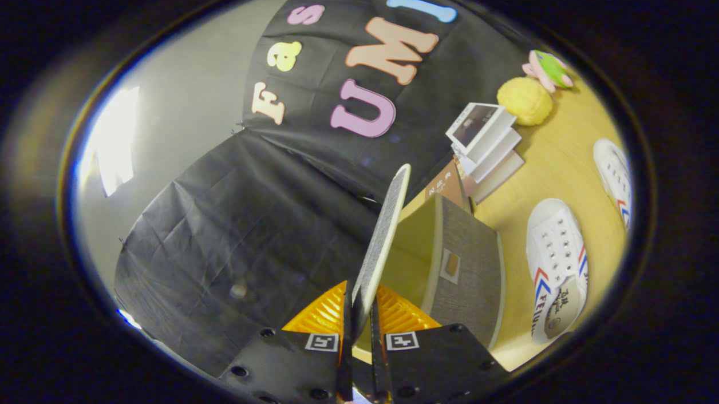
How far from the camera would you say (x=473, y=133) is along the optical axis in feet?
1.25

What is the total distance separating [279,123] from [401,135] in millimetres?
800

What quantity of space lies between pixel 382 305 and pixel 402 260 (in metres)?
0.32

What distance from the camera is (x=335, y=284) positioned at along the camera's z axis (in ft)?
2.45

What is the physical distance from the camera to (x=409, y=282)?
362mm

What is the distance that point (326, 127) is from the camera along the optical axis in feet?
3.28

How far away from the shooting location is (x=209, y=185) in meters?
0.81

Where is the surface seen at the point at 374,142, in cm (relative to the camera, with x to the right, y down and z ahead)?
(7.7, -36.7, 96.4)

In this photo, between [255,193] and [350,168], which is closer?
[255,193]

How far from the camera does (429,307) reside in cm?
13.6

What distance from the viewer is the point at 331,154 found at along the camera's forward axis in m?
1.10

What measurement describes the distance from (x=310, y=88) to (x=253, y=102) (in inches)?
20.90

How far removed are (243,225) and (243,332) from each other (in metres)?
0.56

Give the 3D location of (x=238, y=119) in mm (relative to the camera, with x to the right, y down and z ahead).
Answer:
(-1000, -793, 1174)

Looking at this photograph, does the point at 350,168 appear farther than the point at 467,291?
Yes

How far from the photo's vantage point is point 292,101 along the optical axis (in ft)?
3.04

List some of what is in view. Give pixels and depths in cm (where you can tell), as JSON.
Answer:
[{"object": "storage box", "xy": [466, 271], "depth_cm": 18.4}, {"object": "yellow ball", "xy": [524, 101]}, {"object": "worktop", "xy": [557, 168]}]

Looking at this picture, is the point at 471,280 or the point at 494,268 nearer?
the point at 471,280
